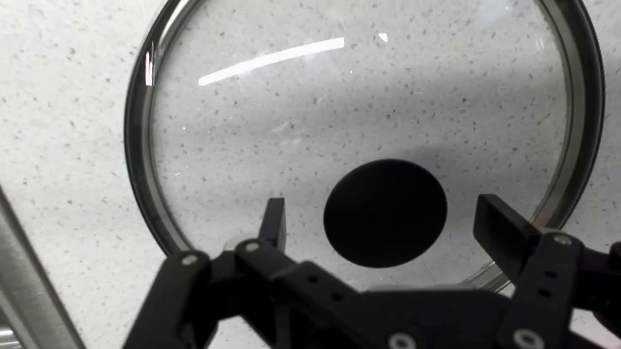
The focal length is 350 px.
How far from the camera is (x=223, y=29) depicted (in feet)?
0.623

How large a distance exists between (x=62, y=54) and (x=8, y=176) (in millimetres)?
89

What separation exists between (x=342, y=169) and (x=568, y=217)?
0.151 meters

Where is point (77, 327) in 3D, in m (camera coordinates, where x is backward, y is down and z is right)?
(-0.272, 0.121, -0.182)

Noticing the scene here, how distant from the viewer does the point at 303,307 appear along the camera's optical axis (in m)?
0.086

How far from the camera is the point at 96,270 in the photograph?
251 mm

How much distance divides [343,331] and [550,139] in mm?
214

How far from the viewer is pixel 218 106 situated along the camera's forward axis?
8.13 inches

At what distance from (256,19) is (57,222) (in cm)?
18.6

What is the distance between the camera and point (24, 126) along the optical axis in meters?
0.207

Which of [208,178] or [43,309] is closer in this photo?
[208,178]

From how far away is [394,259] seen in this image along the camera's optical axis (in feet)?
0.569

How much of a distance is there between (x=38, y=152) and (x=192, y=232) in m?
0.103

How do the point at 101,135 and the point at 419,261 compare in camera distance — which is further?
the point at 419,261

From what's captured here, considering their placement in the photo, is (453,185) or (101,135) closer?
(101,135)

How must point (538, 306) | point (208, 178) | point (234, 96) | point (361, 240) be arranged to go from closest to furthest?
point (538, 306)
point (361, 240)
point (234, 96)
point (208, 178)

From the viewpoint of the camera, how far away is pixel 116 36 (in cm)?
18.9

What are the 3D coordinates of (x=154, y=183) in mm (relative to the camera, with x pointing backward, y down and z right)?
(-221, 8, -100)

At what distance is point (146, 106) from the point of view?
19.9 centimetres

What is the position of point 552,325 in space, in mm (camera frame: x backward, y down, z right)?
(-71, 31, 48)

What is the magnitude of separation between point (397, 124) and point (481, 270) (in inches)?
5.36

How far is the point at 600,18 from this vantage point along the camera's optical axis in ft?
0.644

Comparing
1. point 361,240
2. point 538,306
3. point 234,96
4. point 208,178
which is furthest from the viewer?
point 208,178
